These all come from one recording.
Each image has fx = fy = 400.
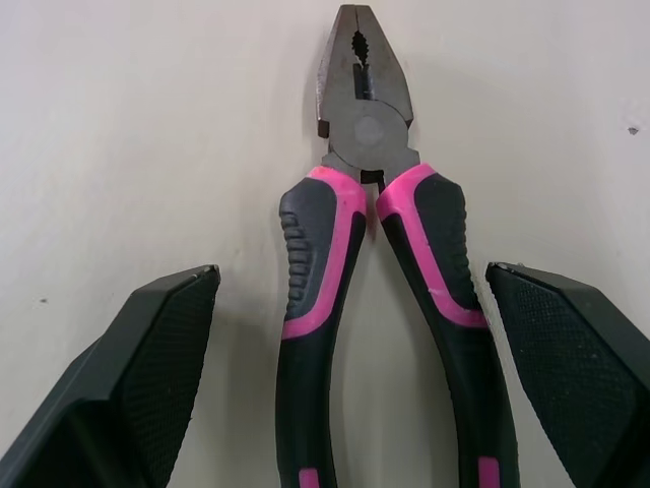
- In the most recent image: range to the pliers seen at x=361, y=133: 11 cm
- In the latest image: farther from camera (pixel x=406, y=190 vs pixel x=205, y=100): pixel x=205, y=100
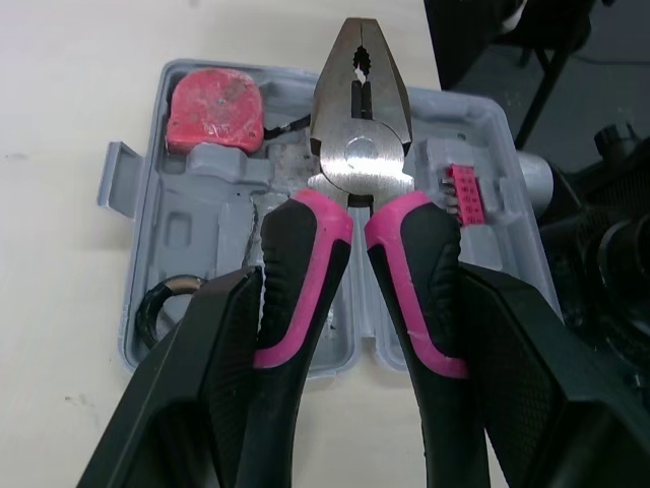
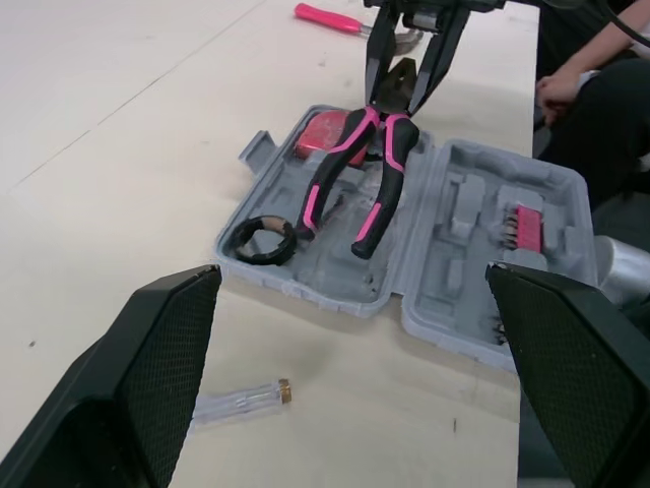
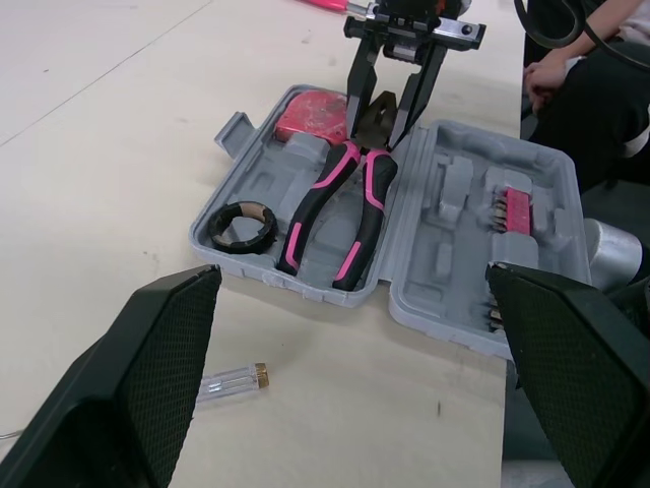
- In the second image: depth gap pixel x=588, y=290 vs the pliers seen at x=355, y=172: 18 cm
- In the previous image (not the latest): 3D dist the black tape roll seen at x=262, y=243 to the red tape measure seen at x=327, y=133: 12 cm
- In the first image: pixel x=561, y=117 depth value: 14 cm
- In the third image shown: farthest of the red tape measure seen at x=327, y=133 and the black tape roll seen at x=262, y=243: the red tape measure
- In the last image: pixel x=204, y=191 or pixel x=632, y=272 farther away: pixel x=632, y=272
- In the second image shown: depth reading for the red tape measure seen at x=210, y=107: 25 cm
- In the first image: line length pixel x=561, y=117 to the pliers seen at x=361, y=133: 8 cm
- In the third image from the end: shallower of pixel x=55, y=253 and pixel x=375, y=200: pixel x=375, y=200
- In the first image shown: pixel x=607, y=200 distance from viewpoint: 13 cm
